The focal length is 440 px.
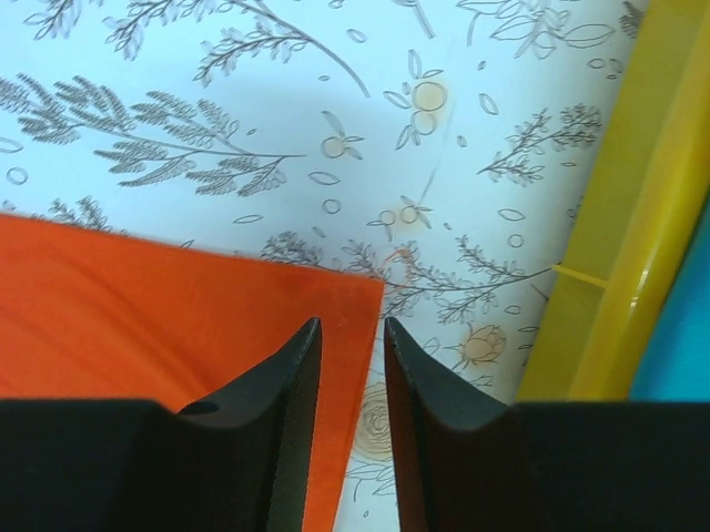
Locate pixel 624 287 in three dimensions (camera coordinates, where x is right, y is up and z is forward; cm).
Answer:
(7.9, -0.5, 12.8)

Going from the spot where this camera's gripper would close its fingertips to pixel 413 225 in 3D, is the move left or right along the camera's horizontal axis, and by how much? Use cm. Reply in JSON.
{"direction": "right", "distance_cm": 2.5}

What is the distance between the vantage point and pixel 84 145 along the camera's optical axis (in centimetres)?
16.1

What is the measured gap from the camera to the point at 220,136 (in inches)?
6.50

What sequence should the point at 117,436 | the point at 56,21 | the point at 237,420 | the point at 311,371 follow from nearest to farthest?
the point at 117,436, the point at 237,420, the point at 311,371, the point at 56,21

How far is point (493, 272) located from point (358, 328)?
6.2 centimetres

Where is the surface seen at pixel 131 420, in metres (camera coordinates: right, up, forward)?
(-0.017, -0.012, 0.033)

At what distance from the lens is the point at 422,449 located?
0.063 m

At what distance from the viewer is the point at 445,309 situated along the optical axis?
18.8 centimetres

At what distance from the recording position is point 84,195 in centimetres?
16.4

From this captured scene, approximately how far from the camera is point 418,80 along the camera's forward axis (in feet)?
0.551

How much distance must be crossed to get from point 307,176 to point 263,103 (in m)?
0.032

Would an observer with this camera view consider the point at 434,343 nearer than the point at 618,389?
No

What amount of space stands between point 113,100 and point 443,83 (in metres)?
0.124

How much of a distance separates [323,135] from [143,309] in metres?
0.100

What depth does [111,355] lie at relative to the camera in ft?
0.579

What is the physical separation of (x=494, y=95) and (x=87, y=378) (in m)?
0.201

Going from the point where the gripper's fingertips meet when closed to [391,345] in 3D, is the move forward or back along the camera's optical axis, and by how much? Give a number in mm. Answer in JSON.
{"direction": "back", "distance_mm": 26}

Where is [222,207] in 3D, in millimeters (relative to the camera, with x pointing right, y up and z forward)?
(-52, 25, 170)

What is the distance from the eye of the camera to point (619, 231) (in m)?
0.149

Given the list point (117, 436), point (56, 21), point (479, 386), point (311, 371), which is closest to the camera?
point (117, 436)

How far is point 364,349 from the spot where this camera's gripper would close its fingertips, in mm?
40

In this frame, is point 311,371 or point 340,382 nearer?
point 311,371

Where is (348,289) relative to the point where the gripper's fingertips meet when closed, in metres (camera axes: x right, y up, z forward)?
(-0.001, 0.011, 0.031)

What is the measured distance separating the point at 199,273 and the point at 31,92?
87 millimetres

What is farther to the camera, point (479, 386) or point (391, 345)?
point (479, 386)

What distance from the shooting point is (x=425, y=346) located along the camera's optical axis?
0.190m
